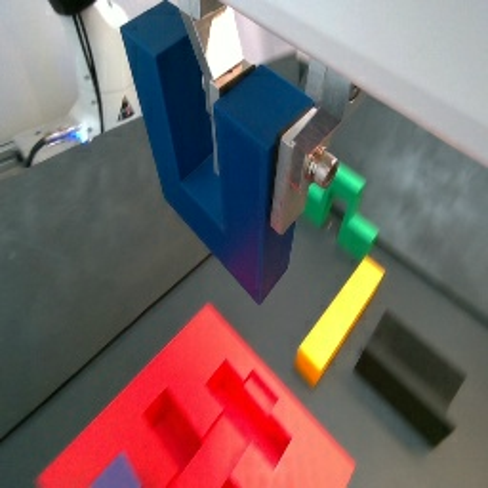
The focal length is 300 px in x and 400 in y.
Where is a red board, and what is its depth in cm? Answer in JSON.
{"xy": [206, 410], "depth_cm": 33.7}
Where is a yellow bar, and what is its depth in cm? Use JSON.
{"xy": [323, 344], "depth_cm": 41.7}
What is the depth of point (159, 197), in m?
0.480
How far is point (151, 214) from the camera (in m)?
0.472
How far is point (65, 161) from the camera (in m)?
0.402
